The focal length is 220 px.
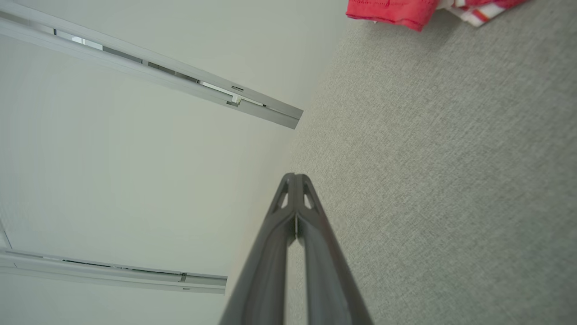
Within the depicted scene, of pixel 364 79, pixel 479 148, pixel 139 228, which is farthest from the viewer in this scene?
pixel 139 228

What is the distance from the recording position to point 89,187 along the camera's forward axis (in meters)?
0.590

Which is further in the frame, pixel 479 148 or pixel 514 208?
pixel 479 148

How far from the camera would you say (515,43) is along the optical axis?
11.9cm

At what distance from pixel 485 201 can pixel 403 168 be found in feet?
0.191

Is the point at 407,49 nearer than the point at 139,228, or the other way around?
the point at 407,49

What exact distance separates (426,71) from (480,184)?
9.8cm

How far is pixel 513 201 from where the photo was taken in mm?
107

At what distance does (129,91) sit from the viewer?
52.5 centimetres

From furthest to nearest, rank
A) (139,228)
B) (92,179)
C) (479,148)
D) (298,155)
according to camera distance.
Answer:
1. (139,228)
2. (92,179)
3. (298,155)
4. (479,148)

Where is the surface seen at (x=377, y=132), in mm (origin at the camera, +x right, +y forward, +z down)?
(83, 205, -27)

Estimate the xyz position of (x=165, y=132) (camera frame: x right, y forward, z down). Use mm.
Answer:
(-322, 580, -79)

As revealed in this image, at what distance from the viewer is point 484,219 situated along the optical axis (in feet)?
0.380

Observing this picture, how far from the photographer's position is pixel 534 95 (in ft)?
0.351

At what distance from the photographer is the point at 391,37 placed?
0.224m

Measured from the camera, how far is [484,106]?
0.419 ft

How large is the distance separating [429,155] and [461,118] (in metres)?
0.029

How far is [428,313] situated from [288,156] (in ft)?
1.022

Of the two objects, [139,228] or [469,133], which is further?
[139,228]

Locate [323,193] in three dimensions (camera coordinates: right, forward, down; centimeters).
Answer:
(4.2, 26.0, 3.7)

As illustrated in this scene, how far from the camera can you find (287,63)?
1.904ft

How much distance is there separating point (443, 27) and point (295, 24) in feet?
1.495

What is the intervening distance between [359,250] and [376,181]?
0.061m
